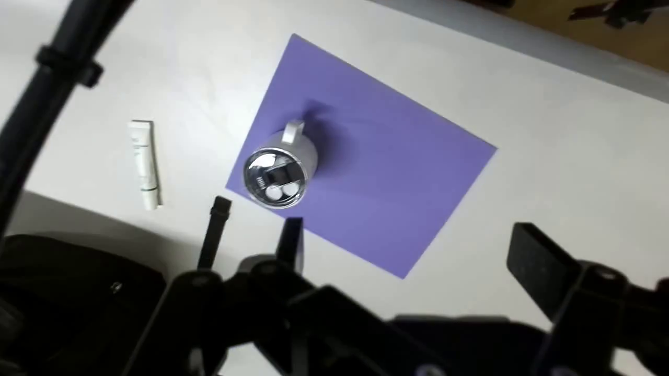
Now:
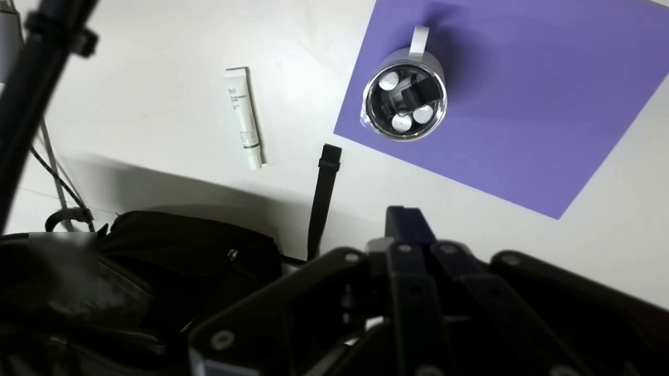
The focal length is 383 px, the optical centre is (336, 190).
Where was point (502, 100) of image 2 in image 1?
[361, 180]
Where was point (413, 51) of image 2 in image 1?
[284, 140]
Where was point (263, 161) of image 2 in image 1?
[159, 203]
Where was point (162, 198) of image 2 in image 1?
[53, 225]
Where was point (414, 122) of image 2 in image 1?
[283, 194]
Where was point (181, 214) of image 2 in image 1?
[72, 242]
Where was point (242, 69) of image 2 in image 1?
[147, 122]
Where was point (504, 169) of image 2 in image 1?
[362, 234]
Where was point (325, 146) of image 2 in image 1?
[217, 197]
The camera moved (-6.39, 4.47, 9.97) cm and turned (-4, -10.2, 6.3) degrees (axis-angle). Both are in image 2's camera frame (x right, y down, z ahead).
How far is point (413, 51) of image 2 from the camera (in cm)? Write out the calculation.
Same point in image 1: (284, 140)
Lens distortion: small
Without the rotation = (284, 140) rotated by (4, 10.2, -6.3) degrees = (346, 115)
Shift in x = 346 - 413 = -67 px
Pixels from centre = 346 - 336 = 10 px
Depth = (focal length · move right - pixels from centre · move ahead) / shift = (383 · (-6.39) - 10 · 9.97) / (-67) = (-2447.37 - 99.7) / (-67) = -2547.07 / (-67) = 38.0 cm
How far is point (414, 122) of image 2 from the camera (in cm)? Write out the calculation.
Same point in image 1: (283, 194)
Lens distortion: small
Without the rotation = (283, 194) rotated by (4, 10.2, -6.3) degrees = (351, 169)
Shift in x = 351 - 414 = -63 px
Pixels from centre = 351 - 336 = 15 px
Depth = (focal length · move right - pixels from centre · move ahead) / shift = (383 · (-6.39) - 15 · 9.97) / (-63) = (-2447.37 - 149.55) / (-63) = -2596.92 / (-63) = 41.2 cm
